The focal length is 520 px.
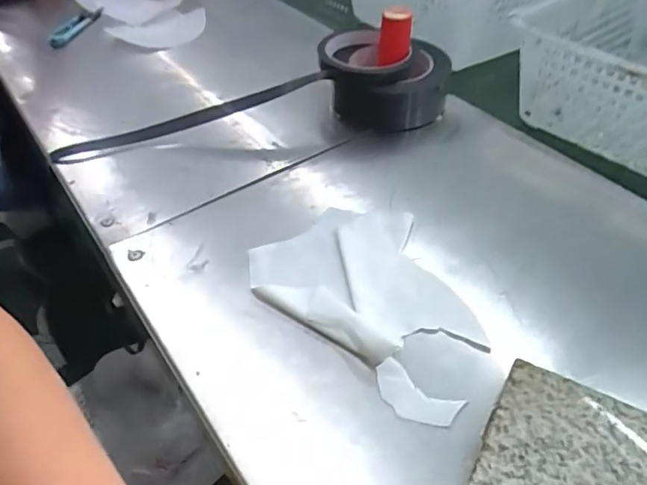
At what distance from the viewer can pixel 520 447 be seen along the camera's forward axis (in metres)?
0.280

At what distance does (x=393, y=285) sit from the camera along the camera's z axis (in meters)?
0.383

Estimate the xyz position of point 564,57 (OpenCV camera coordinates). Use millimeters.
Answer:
(239, -183, 515)

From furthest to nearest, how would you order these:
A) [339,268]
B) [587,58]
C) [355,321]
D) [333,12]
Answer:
1. [333,12]
2. [587,58]
3. [339,268]
4. [355,321]

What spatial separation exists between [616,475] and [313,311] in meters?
0.199

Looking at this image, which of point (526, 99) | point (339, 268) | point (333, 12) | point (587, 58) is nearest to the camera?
point (339, 268)

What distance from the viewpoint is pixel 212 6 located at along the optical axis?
2.851ft

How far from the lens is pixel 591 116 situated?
20.97 inches

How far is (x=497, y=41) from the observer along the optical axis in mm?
676

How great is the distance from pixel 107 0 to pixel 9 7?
17.3 centimetres

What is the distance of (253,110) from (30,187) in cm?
64.2

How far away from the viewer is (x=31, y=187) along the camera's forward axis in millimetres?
964

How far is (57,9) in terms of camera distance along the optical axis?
2.693 ft

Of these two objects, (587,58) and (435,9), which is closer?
(587,58)

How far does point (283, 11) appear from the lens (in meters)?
0.703

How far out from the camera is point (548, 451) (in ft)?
0.910

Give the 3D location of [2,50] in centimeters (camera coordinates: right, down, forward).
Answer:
(-53.5, -32.0, 86.4)

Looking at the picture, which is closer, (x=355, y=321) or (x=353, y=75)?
(x=355, y=321)

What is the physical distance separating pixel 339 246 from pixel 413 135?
19.2 centimetres

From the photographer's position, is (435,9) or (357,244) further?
(435,9)

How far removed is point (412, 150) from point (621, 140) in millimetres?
217

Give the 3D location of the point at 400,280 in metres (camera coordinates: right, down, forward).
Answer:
(0.057, 0.028, 0.386)

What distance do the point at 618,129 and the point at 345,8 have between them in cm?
56.3
